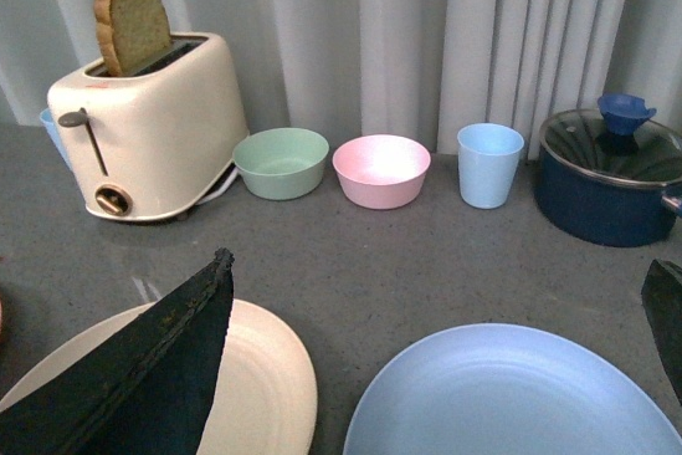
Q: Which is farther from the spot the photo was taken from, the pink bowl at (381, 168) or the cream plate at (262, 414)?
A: The pink bowl.
